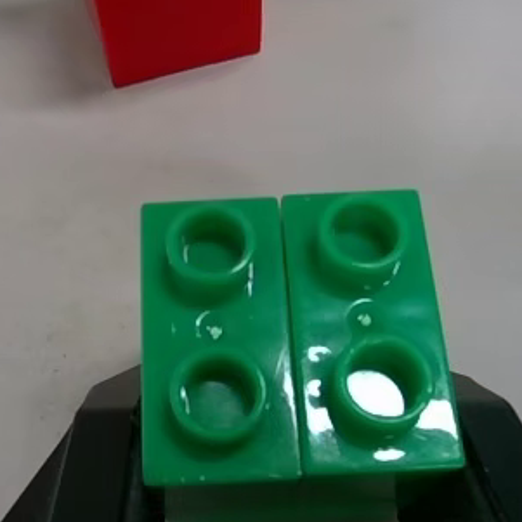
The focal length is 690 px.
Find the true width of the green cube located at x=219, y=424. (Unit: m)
0.016 metres

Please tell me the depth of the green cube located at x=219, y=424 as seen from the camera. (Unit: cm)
7.2 centimetres

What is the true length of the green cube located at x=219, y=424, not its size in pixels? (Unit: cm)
3.2 centimetres

